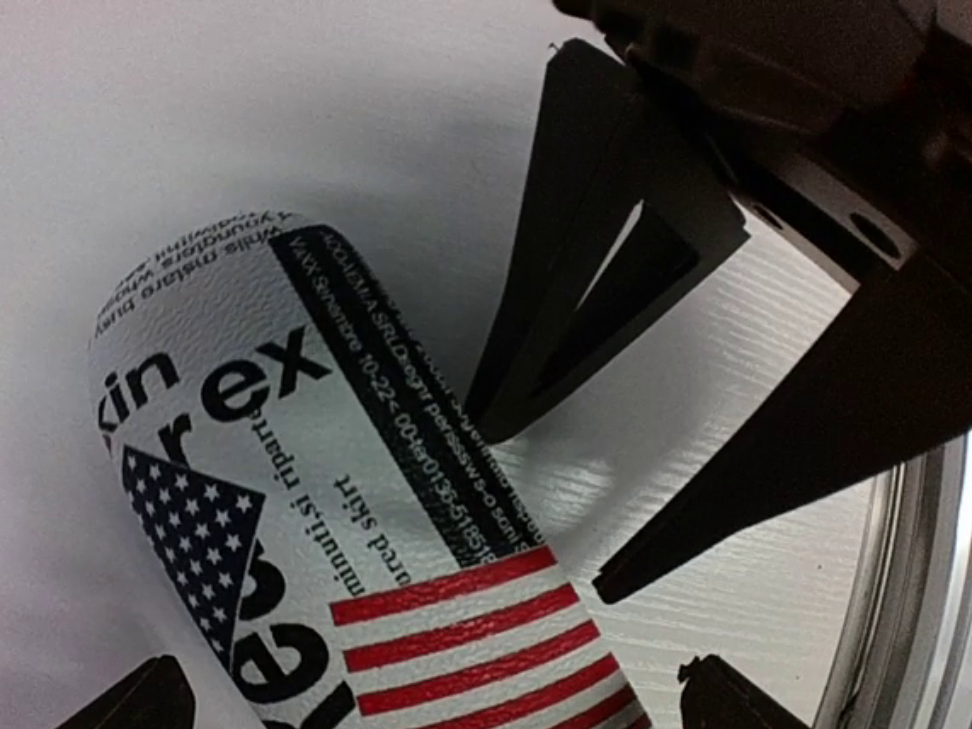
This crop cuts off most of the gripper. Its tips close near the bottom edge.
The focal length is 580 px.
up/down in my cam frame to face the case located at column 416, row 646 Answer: Up, in the image.
